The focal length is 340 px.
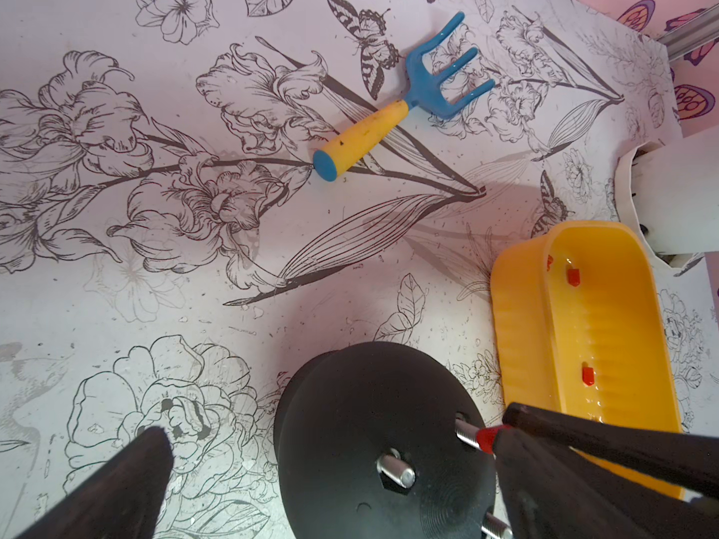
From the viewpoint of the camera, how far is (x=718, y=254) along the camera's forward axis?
0.600 m

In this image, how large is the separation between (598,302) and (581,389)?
0.090 metres

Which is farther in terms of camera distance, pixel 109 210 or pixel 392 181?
pixel 392 181

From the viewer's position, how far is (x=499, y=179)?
1.206 feet

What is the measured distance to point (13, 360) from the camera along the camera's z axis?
0.168 meters

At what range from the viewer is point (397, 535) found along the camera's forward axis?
14.1cm

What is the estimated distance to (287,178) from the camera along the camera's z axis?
253mm

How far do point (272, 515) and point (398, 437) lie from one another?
0.134 meters

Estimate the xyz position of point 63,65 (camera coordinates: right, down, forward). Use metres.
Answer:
(-0.183, -0.119, 0.191)

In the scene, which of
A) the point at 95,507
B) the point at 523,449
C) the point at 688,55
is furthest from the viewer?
the point at 688,55

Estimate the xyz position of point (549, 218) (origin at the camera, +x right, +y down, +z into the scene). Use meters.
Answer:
(0.215, -0.056, 0.400)

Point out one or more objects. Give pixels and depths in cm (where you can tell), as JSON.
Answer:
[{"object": "yellow handle", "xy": [370, 129], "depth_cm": 26.8}, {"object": "yellow tray", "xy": [520, 327], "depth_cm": 30.3}, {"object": "red screw protection sleeve", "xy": [486, 438]}]

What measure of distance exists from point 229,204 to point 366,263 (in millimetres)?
115

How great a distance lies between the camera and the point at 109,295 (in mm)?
191

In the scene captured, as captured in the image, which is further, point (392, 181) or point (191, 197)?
point (392, 181)

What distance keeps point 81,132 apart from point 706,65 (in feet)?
2.932

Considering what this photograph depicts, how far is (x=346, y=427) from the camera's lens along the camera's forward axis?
15.4cm

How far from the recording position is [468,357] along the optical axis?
319mm
